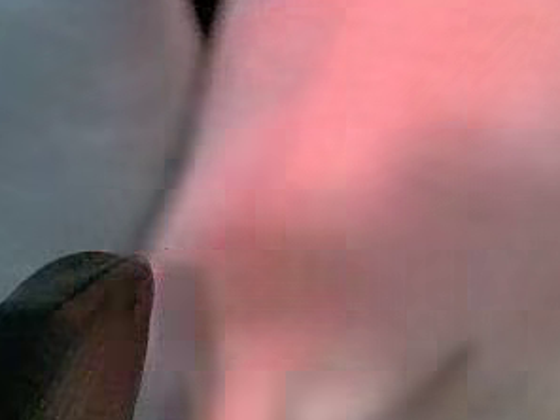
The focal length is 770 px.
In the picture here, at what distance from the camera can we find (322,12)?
0.135 m

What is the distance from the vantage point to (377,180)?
122mm

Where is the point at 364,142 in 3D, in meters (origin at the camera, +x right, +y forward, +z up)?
(0.014, 0.123, 0.011)

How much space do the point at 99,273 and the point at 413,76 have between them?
0.064m

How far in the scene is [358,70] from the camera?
12.7 centimetres

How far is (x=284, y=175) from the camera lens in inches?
4.85

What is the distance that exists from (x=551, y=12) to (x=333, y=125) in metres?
0.048

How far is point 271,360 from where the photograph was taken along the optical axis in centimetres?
12.5

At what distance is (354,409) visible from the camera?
13.3 centimetres

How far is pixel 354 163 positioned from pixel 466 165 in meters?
0.020

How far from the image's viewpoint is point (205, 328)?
0.127m

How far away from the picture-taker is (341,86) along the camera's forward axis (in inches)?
4.97

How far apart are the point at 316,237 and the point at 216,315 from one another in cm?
2.1

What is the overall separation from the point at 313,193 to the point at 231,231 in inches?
0.59

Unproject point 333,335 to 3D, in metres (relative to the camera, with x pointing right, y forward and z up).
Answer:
(0.009, 0.128, -0.021)

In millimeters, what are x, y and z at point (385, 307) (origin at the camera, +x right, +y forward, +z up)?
(18, 131, -17)

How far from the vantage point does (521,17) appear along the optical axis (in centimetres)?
13.3
